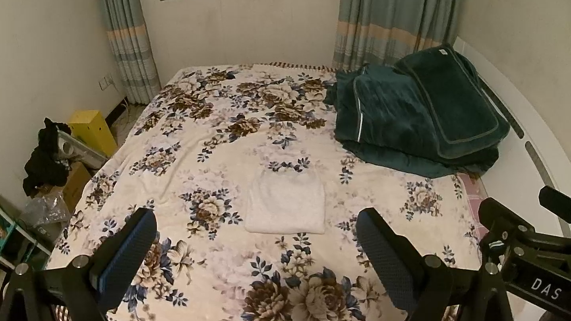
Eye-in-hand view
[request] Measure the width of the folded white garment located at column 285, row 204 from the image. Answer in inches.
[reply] About 11.0 in
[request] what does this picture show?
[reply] it shows a robot-style gripper over a bed with a folded white cloth and a heap of dark green bedding on it.
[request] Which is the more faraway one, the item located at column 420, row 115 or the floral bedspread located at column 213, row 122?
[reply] The floral bedspread
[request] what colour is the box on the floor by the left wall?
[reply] the box by the left wall is yellow.
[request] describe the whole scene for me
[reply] a bed with a flowery cover fills most of a bedroom, with a white folded cloth in the middle and a pile of dark green fabric near the headboard on the right. striped curtains hang at the back, and some boxes and bags are piled up by the left wall. dark gripper parts stick in at the bottom corners.
